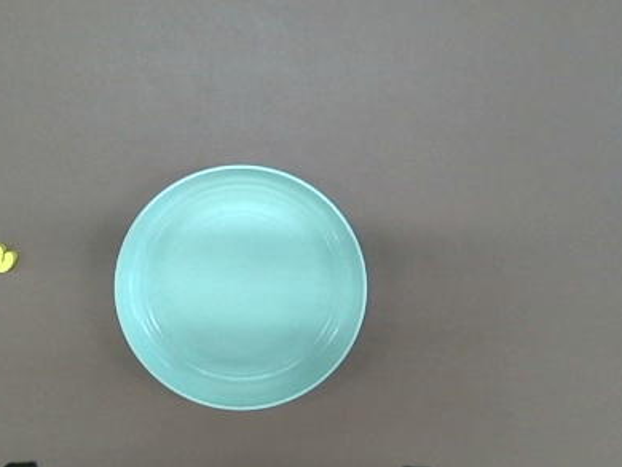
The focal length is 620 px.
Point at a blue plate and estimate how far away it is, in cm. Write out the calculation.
Position in the image: (240, 278)
Edge pixels: (115, 287), (366, 287)
Span in the image = 366 - 115 = 251 px
Actual span ≈ 19.7 cm
Depth = focal length * actual span / span in the image = 620 * 19.7 / 251 = 48.7 cm
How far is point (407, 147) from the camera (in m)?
0.491
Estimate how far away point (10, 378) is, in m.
0.524
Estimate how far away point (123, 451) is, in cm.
53.7
